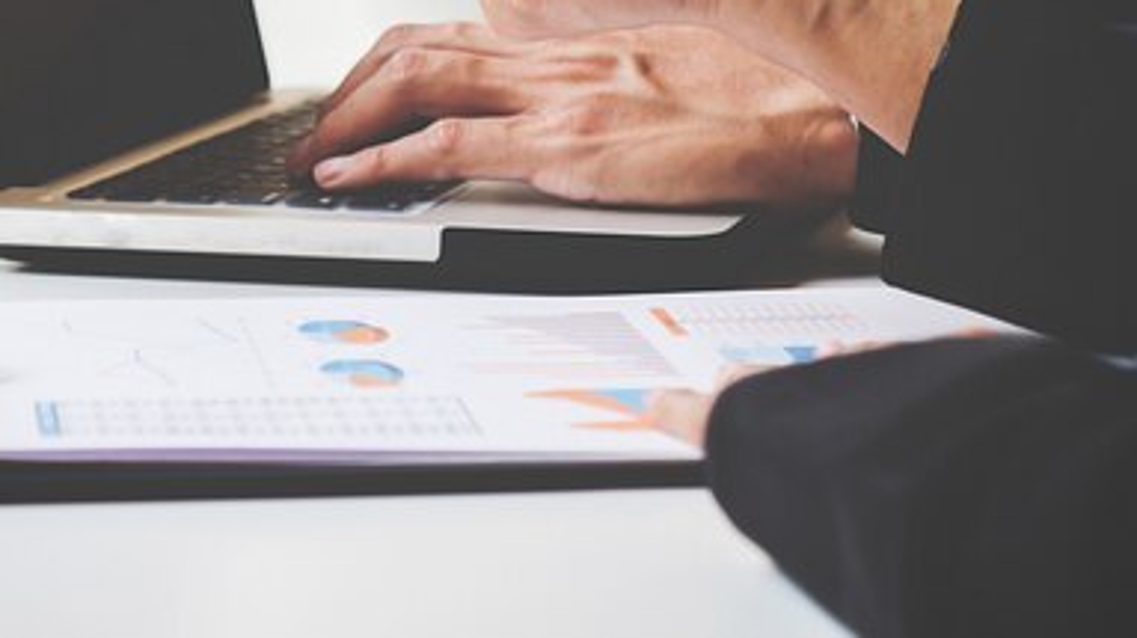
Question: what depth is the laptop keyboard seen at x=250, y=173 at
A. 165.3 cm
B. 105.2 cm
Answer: B

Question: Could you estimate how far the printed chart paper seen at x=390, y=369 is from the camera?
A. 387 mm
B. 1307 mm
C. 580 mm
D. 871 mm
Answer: D

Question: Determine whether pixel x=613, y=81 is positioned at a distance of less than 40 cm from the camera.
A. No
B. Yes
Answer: A

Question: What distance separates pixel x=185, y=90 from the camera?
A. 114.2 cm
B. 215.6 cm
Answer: A

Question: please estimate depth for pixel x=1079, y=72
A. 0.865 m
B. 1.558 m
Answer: A

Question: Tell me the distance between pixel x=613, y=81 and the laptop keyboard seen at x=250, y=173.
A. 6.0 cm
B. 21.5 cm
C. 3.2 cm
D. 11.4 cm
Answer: D

